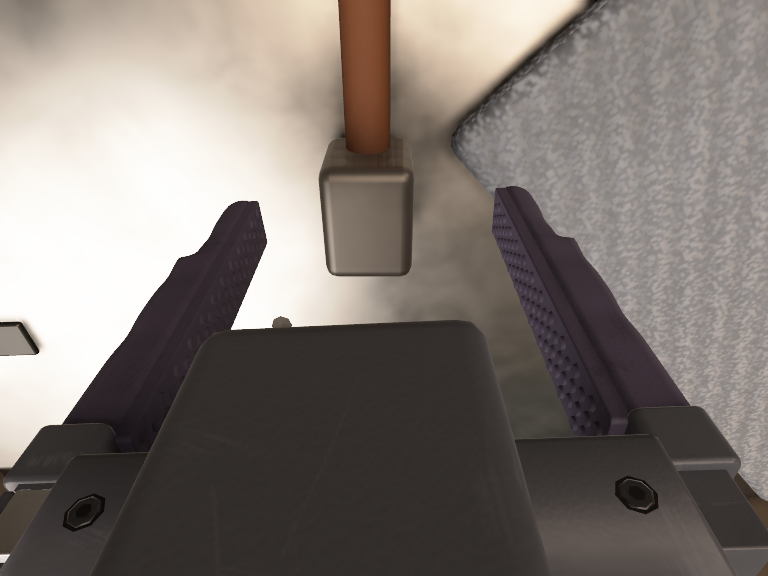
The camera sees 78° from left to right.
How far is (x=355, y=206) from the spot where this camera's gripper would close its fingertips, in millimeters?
15

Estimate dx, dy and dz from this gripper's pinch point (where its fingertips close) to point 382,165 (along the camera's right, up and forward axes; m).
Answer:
(0.002, 0.020, 0.007)

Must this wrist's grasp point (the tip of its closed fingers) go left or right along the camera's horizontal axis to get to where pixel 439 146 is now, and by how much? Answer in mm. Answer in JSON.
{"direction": "right", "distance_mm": 27}

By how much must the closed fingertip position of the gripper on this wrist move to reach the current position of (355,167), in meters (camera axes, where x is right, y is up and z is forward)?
(-0.008, 0.019, 0.006)

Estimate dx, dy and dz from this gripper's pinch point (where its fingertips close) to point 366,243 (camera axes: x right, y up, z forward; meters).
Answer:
(-0.005, -0.008, 0.020)

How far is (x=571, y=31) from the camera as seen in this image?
0.170 metres

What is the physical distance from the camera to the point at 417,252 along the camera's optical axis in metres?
0.238

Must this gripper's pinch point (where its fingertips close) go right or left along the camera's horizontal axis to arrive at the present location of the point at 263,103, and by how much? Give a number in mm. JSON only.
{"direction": "left", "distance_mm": 48}

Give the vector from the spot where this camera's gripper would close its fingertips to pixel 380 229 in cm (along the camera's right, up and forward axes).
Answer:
(0.1, -0.3, 1.6)

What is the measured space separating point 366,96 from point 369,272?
67mm

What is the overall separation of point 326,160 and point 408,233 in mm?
42

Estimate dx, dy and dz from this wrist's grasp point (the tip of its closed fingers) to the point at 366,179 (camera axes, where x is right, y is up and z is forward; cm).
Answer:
(-0.4, 1.4, 0.5)

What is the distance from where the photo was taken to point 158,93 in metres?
0.195

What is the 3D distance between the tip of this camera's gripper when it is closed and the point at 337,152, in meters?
0.037

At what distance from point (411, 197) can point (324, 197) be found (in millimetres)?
33

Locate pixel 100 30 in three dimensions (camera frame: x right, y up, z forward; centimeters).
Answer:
(-11.0, 10.0, 18.2)

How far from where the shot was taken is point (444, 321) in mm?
51

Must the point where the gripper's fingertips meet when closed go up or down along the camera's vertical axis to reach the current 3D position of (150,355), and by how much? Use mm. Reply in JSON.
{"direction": "down", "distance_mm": 39}

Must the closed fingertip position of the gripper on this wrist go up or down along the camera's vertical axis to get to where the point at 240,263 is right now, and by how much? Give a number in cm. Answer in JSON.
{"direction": "down", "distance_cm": 1.8}

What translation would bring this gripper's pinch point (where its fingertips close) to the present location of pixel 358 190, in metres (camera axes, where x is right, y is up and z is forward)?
(-0.007, 0.010, 0.007)
